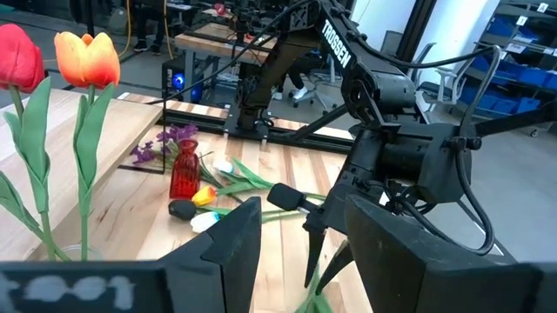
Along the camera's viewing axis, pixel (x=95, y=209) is 47 cm out.
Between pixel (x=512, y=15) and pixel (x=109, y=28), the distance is 564 cm.
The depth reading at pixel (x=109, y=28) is 398 cm.
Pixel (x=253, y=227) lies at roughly 8 cm from the camera.
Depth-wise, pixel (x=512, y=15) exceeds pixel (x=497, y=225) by 158 cm.
